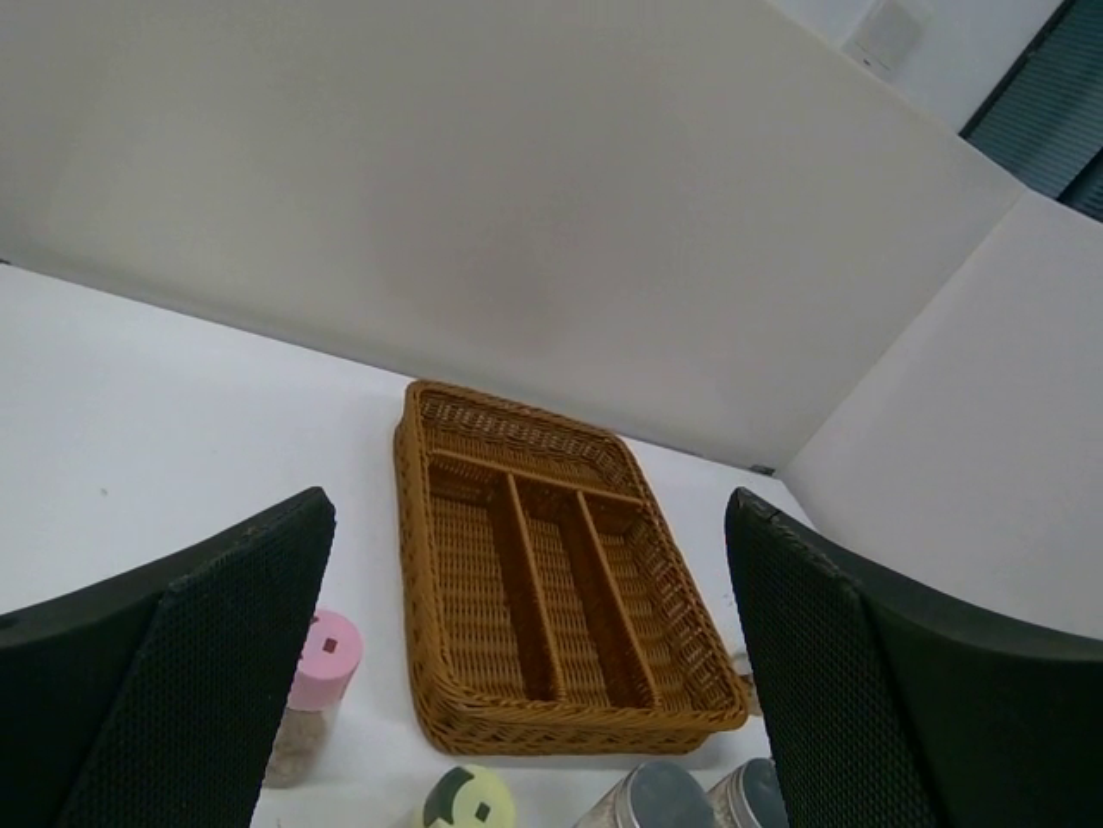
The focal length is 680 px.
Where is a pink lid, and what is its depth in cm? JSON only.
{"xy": [328, 663], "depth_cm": 37.7}
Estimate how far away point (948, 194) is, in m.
0.904
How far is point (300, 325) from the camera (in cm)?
80.7
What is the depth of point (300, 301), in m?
0.786
